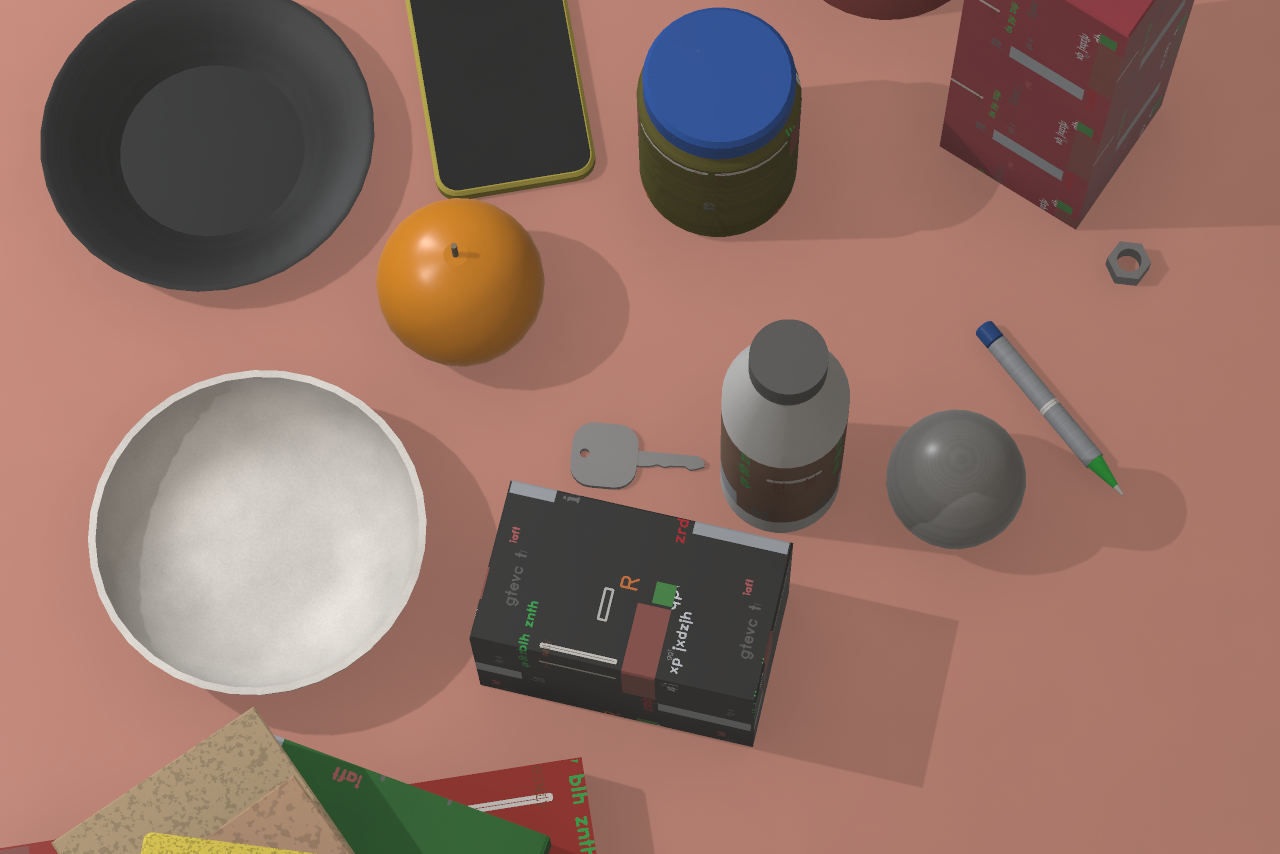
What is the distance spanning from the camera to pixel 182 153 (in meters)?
1.52

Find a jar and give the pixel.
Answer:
[718, 122]

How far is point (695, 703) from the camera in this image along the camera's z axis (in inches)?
54.58

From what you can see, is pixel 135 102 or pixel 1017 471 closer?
pixel 1017 471

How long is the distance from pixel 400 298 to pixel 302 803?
0.24 meters

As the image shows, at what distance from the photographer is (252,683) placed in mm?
1422

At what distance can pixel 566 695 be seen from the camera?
4.677 feet

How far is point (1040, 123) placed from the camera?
1430 mm

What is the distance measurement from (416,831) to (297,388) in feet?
0.64

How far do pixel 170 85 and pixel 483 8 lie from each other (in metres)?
0.14

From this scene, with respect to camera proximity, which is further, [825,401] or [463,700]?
[463,700]

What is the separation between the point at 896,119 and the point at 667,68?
140mm

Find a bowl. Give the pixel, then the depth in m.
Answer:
(257, 532), 1.462 m

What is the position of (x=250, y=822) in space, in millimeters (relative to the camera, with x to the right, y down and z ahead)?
(-141, 144, 1285)

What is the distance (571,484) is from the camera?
1.47 meters

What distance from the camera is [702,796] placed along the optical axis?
4.688 ft

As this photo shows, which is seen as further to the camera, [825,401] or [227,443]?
[227,443]

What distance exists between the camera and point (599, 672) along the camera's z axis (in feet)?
4.51

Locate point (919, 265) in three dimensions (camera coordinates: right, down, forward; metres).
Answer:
(0.118, -0.068, 1.499)
